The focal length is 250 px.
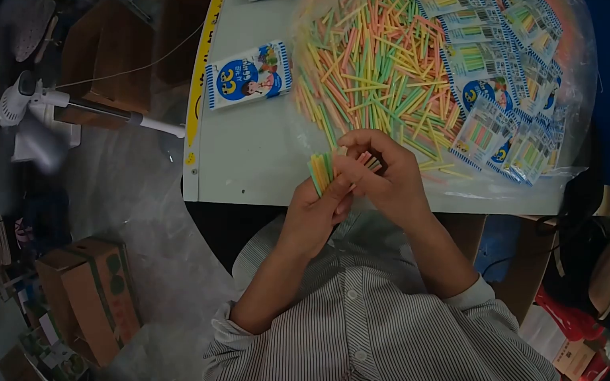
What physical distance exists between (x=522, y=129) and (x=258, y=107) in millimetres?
398

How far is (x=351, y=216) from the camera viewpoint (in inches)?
18.83

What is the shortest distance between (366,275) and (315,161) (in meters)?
0.160

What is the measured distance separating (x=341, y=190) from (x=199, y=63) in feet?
0.875

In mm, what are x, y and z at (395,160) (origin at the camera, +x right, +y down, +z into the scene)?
(80, -27, 207)

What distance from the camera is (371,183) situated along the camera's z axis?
20.9cm

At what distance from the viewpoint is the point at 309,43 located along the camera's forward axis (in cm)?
27.4

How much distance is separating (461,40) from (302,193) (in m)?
0.310

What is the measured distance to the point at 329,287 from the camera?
286 mm

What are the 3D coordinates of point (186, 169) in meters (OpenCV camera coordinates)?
(-0.163, -0.030, 0.307)

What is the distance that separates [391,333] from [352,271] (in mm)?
96

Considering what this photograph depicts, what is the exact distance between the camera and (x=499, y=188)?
0.933ft

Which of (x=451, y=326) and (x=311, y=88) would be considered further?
(x=311, y=88)

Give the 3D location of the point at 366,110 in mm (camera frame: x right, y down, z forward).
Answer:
(76, -101, 288)

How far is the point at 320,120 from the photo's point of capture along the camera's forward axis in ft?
0.966

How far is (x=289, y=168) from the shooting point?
30.6cm

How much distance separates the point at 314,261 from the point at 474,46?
0.421 m

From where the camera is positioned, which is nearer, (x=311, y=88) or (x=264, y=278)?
(x=264, y=278)

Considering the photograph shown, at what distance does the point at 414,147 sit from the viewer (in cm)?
29.4

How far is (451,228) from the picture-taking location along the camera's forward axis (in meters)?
0.435

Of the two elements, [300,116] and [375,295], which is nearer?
[375,295]
